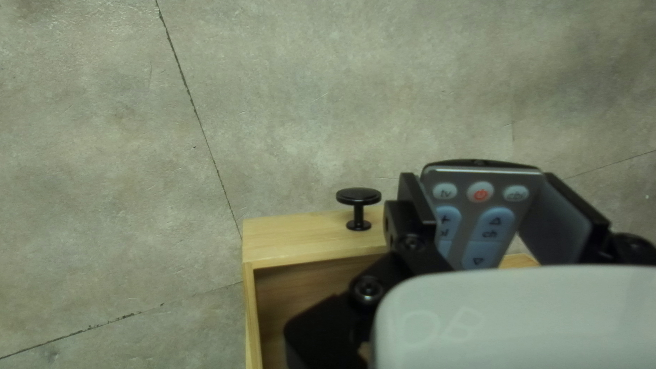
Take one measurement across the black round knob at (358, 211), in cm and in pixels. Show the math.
Physical size ≈ 2.9 cm
Edges: (358, 187), (358, 230)
Size in pixels = 230 − 187 = 43 px
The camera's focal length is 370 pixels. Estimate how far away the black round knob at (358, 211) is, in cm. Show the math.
Distance from the camera = focal length × physical size ÷ size in pixels = 370 × 2.9 ÷ 43 = 25.0 cm
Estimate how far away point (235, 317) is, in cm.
38.6
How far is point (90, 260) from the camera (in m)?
0.336
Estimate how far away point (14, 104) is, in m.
0.288
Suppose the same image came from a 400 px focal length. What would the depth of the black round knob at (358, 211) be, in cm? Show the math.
Distance from the camera = focal length × physical size ÷ size in pixels = 400 × 2.9 ÷ 43 = 27.0 cm
